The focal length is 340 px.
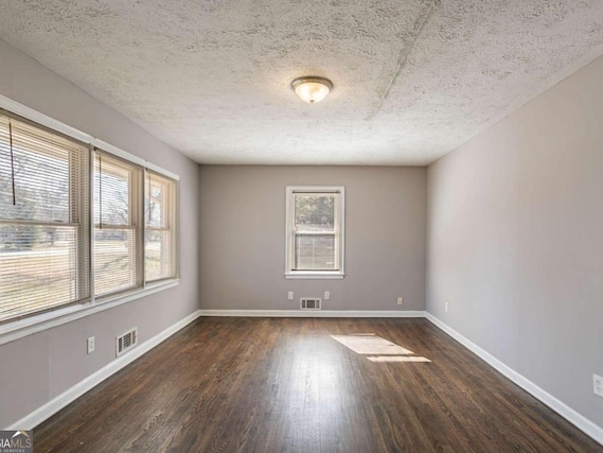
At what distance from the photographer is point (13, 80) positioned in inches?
86.1

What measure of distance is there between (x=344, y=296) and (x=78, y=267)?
3.86 m

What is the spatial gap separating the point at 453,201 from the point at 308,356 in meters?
2.76

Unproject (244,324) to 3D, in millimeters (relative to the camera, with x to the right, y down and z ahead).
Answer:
(-850, 1451, 5112)

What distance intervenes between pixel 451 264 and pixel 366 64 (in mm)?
3214

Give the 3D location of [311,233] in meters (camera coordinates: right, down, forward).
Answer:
(0.16, 0.12, 5.72)

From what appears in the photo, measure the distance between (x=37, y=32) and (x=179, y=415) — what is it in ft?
8.70

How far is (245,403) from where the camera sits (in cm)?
269

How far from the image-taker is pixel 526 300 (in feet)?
9.70

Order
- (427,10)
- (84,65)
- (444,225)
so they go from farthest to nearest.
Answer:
(444,225)
(84,65)
(427,10)

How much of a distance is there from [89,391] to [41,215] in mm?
1494

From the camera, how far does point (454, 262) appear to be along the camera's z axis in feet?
14.9

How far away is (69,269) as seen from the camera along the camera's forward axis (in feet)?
8.91

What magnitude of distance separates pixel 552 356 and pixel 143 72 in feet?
12.3

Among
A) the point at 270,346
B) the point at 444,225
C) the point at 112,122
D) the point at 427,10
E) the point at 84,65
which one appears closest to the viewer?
the point at 427,10

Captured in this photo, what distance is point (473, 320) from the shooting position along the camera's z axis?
155 inches

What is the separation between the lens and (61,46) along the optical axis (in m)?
2.18

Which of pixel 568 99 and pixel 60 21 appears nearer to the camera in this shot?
pixel 60 21

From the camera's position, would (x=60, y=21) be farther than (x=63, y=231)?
No

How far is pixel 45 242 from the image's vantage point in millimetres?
2475

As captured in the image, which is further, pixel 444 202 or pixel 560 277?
pixel 444 202

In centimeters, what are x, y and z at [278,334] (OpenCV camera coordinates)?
(-31, 143, 455)

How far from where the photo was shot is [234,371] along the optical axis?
3323mm
